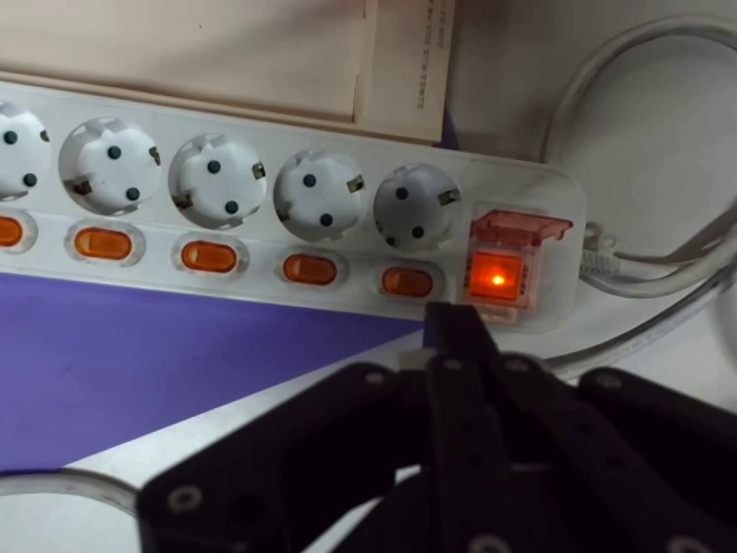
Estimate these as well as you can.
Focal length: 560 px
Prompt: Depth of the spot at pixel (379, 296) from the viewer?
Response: approx. 9.5 in

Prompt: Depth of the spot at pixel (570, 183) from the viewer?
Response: approx. 9.7 in

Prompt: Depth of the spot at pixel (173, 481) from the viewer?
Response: approx. 3.5 in

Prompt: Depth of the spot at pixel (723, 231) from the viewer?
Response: approx. 12.1 in

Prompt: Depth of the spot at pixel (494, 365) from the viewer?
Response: approx. 5.1 in

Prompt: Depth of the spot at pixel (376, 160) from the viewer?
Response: approx. 9.3 in

